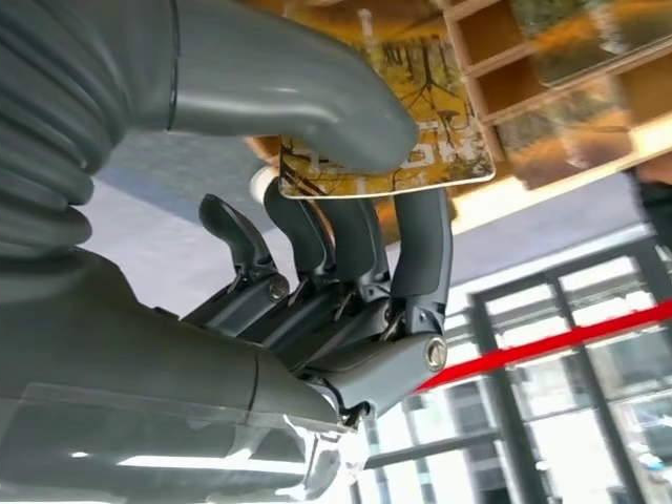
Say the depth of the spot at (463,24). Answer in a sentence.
The spot at (463,24) sits 194 mm from the camera.

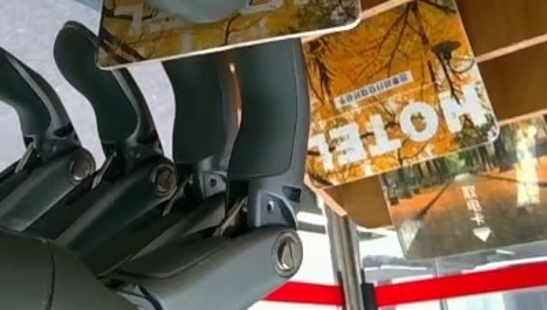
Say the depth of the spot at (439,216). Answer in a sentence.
The spot at (439,216) sits 206 mm from the camera.

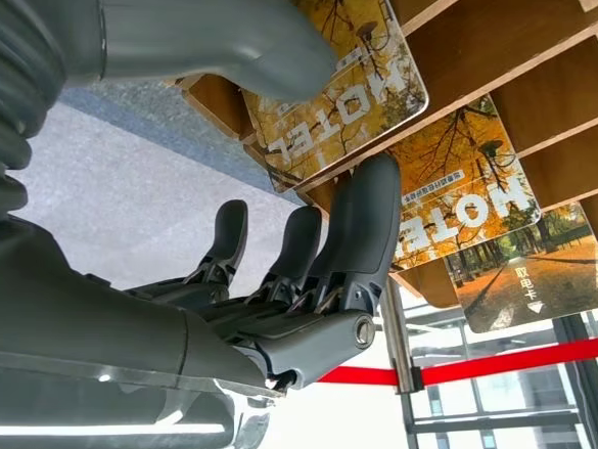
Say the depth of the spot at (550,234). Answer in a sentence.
The spot at (550,234) sits 160 mm from the camera.

